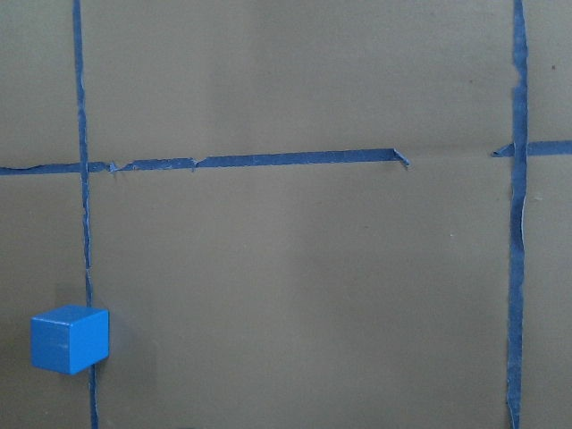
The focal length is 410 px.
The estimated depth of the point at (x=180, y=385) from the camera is 402 mm.
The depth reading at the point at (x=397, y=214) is 333 mm.
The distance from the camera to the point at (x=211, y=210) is 381 mm.
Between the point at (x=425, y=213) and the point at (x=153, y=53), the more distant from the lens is the point at (x=153, y=53).
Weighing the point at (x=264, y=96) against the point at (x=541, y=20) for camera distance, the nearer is the point at (x=541, y=20).
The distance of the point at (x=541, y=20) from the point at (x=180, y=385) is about 434 mm.
